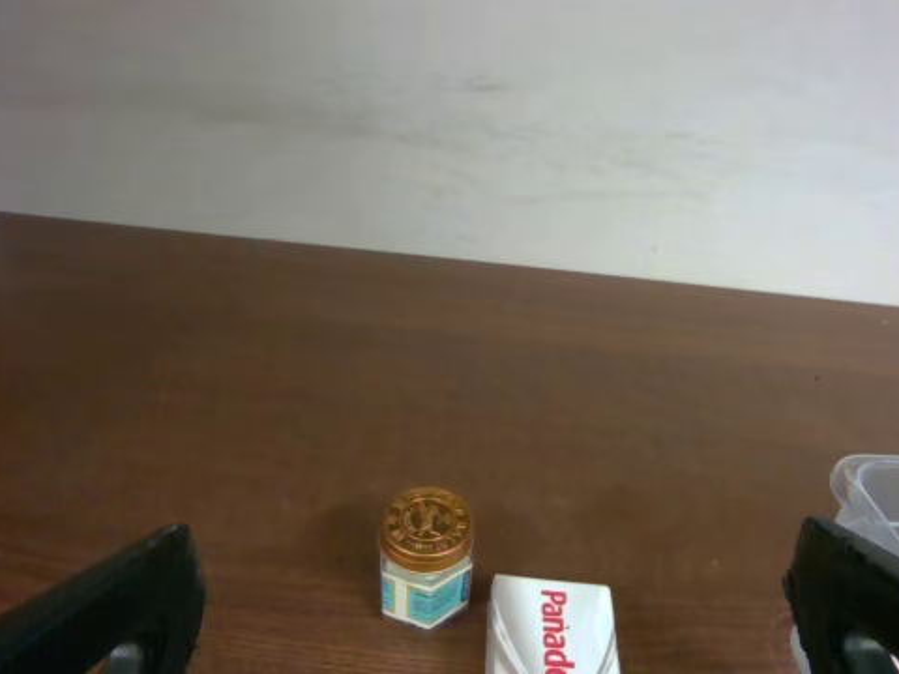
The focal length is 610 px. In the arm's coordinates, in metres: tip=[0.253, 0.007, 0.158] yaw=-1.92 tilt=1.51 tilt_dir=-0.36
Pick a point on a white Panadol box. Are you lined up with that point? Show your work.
White Panadol box: at (553, 630)
Going straight down, the gripper lands: below the picture
Offset right in the picture ≈ 0.035 m
Offset up in the picture ≈ 0.085 m
Picture right, in the arm's axes = (cos(yaw), sin(yaw)) = (cos(-1.92), sin(-1.92)) = (-0.342, -0.940)
Picture up, in the arm's axes = (-sin(yaw), cos(yaw)) = (0.940, -0.342)
Move = offset right × picture right + offset up × picture up = 0.035 × (-0.342, -0.940) + 0.085 × (0.940, -0.342) = (0.068, -0.062) m
New position = tip + move = (0.253, 0.007) + (0.068, -0.062) = (0.321, -0.055) m
Length of the move = √(0.068² + (-0.062)²) = 0.092 m
Lined up (within 0.02 m)? 0.092 ≥ 0.02, so no
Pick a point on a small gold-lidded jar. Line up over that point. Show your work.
Small gold-lidded jar: at (429, 558)
Going straight down, the gripper lands: below the picture
Offset right in the picture ≈ -0.016 m
Offset up in the picture ≈ 0.100 m
Picture right, in the arm's axes = (cos(yaw), sin(yaw)) = (cos(-1.92), sin(-1.92)) = (-0.342, -0.940)
Picture up, in the arm's axes = (-sin(yaw), cos(yaw)) = (0.940, -0.342)
Move = offset right × picture right + offset up × picture up = -0.016 × (-0.342, -0.940) + 0.100 × (0.940, -0.342) = (0.099, -0.019) m
New position = tip + move = (0.253, 0.007) + (0.099, -0.019) = (0.352, -0.012) m
Length of the move = √(0.099² + (-0.019)²) = 0.101 m
Lined up already (within 0.02 m)? 0.101 ≥ 0.02, so no
